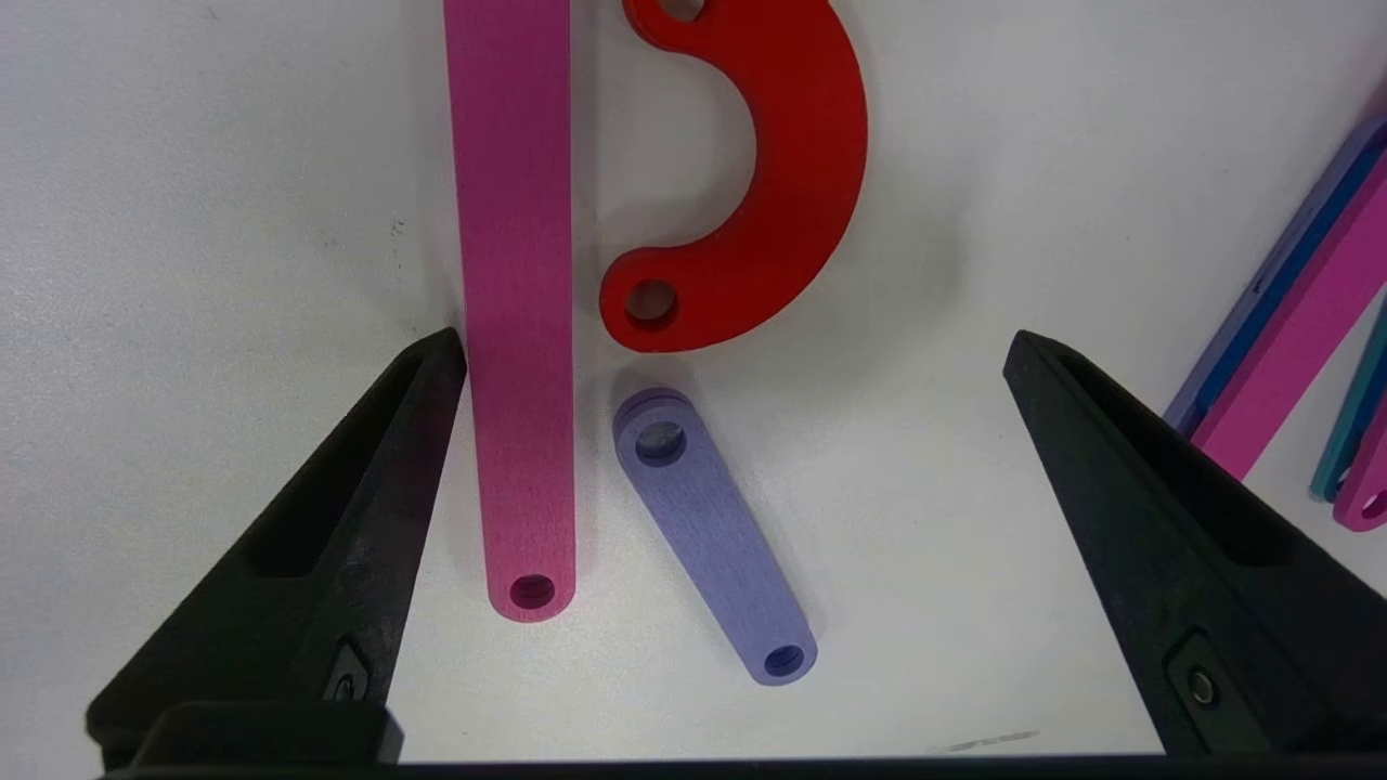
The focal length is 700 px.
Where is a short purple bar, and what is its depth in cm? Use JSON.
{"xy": [716, 543], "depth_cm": 15.2}
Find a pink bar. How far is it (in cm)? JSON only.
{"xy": [511, 325], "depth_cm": 11.9}
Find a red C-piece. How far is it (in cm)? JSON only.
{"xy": [781, 195], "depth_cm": 12.4}
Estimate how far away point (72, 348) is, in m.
0.114
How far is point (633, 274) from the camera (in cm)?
12.3
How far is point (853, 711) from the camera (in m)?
0.193
